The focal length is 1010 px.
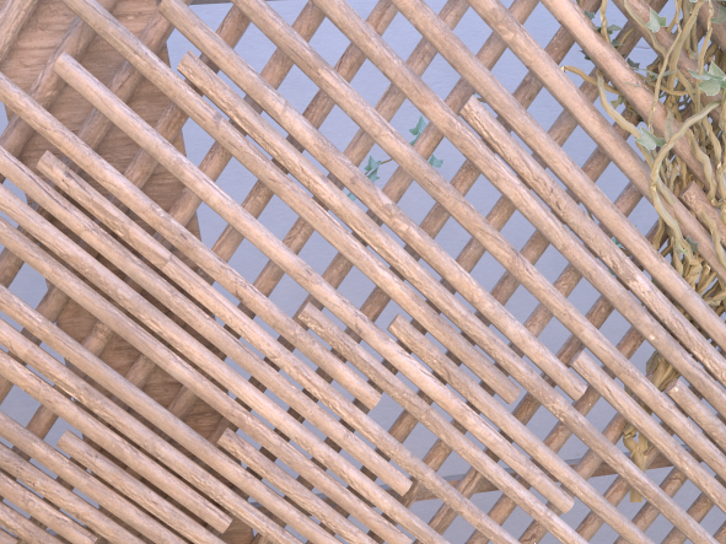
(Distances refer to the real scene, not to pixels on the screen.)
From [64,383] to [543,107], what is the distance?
196 centimetres

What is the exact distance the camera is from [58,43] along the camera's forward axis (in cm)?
179

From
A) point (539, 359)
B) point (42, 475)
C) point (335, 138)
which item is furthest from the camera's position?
point (335, 138)

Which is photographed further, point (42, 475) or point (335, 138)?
point (335, 138)

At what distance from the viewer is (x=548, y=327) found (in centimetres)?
328

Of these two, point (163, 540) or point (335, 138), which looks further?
point (335, 138)

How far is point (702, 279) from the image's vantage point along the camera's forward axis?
1.89 meters

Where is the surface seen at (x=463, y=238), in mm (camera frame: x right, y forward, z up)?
(294, 3277, 91)

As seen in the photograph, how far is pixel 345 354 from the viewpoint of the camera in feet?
5.80

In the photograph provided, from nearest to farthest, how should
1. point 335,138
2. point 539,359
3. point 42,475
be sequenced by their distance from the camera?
point 42,475, point 539,359, point 335,138

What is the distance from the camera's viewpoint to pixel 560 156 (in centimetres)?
182

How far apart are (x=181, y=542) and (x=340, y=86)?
2.39 feet

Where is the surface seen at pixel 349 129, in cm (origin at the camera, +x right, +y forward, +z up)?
(-3, 328, 36)

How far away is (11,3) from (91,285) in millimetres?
368

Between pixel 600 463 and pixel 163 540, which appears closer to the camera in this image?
pixel 163 540

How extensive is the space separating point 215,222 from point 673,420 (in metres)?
1.75

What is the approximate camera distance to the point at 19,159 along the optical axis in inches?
71.0

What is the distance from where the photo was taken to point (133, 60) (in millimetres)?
1746

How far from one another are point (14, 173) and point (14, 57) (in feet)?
0.61

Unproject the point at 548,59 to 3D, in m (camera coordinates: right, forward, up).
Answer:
(0.29, 1.83, 0.30)

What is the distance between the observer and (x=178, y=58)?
3.27 m

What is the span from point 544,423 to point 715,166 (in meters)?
1.52

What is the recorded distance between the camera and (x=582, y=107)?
1832mm
